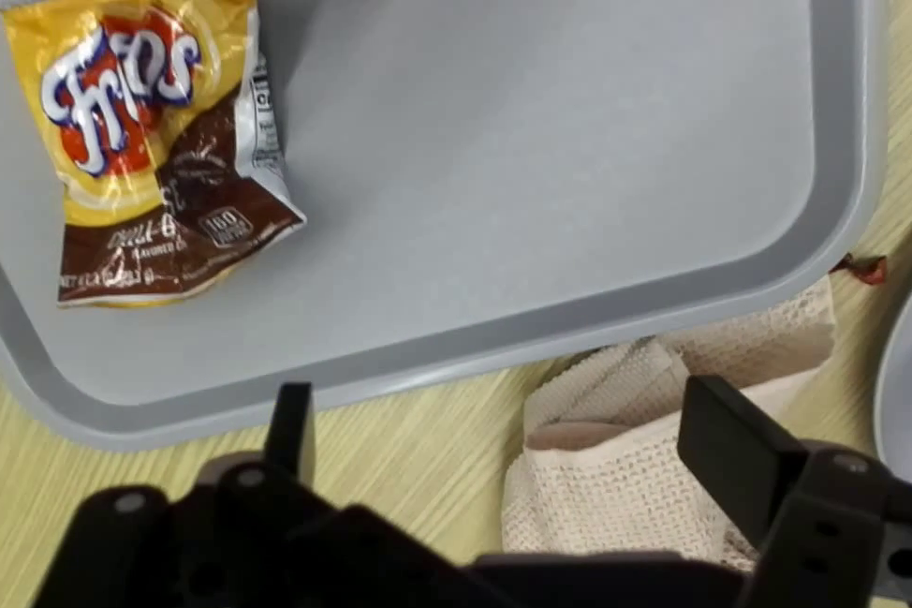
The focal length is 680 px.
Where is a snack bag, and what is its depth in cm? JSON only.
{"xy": [140, 68], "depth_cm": 26.3}
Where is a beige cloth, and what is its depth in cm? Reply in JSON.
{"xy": [602, 490], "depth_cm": 30.2}
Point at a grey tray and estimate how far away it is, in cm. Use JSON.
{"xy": [585, 167], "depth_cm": 30.1}
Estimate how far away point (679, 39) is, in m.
0.278
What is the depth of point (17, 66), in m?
0.289
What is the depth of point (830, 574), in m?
0.080
